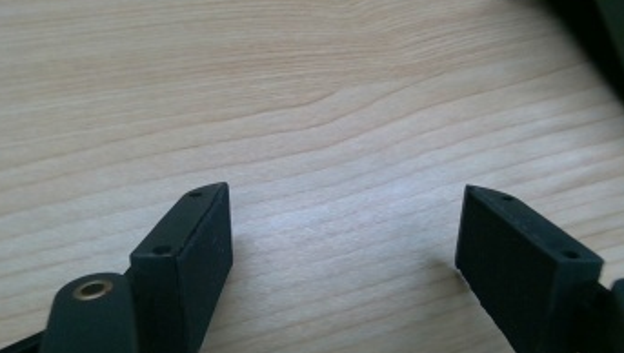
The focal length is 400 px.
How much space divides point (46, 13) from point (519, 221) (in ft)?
0.584

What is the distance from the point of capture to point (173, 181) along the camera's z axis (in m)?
0.120

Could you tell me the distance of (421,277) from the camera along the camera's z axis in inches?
4.32

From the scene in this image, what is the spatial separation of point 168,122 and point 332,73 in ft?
0.197

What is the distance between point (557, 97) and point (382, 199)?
0.081m

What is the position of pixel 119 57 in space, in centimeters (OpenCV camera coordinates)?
(-7.0, -4.3, 14.4)

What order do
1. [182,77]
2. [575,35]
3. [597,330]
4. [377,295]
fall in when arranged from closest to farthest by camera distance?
[597,330], [377,295], [182,77], [575,35]

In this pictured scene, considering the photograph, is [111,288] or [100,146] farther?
[100,146]

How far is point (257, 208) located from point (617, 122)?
0.130 metres

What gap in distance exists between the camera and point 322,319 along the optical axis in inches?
4.04

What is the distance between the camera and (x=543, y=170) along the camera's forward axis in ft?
0.426

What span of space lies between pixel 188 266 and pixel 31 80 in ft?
0.374

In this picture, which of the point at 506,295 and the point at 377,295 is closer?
the point at 506,295

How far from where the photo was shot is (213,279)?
0.081 metres

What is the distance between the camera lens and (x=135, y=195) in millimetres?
117

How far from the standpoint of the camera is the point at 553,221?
4.76 inches

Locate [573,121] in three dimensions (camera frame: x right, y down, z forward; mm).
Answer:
(93, -20, 141)

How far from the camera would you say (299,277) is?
0.354 feet

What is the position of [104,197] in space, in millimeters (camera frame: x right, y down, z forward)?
(-62, 6, 116)

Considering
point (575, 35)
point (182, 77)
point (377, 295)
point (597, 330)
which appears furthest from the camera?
point (575, 35)

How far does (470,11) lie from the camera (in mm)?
167

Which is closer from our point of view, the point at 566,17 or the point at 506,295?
the point at 506,295
